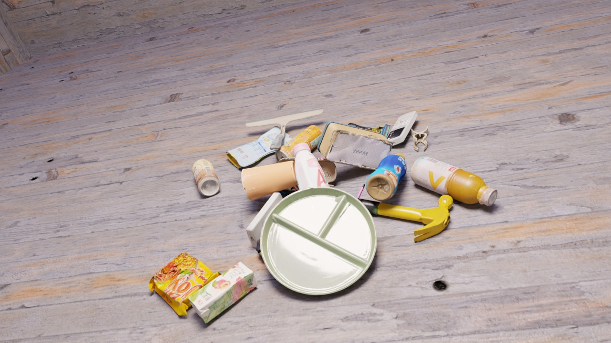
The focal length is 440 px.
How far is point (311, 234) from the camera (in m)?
0.85
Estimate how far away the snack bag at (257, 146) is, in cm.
127.7
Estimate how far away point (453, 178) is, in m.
0.92
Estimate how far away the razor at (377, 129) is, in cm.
125.2
